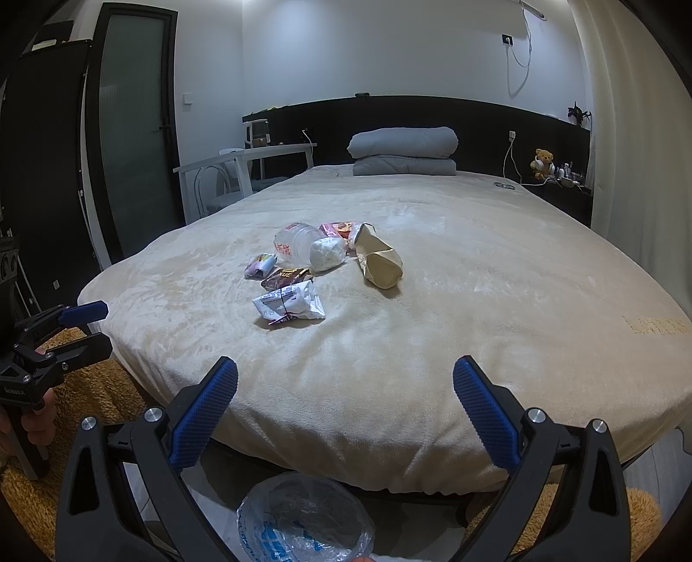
Has the surface at (472, 204) got more than 1000 millimetres of space between it and the camera?
[A] No [B] Yes
[A] No
Please report the distance between the lens and the surface at (271, 114).
[A] 1048 millimetres [B] 1908 millimetres
[B] 1908 millimetres
Need depth of the surface at (326, 497) from the camera.
[A] 439 millimetres [B] 305 millimetres
[A] 439 millimetres
Give an estimate of the distance between the surface at (415, 447) and the surface at (472, 204).
[A] 1492 millimetres [B] 744 millimetres
[B] 744 millimetres
Work out how far the surface at (415, 447) is from the camera's viewpoint.
[A] 347 millimetres [B] 203 millimetres
[B] 203 millimetres
Let me know whether the surface at (519, 159) is farther from the camera than 3000 millimetres.
[A] Yes [B] No
[B] No
closer one? the surface at (353, 67) / the surface at (395, 210)
[A] the surface at (395, 210) [B] the surface at (353, 67)
[A] the surface at (395, 210)
What's the straight distance from the surface at (271, 114) over to the surface at (519, 159)?
[A] 4422 millimetres [B] 9410 millimetres [C] 2078 millimetres
[C] 2078 millimetres
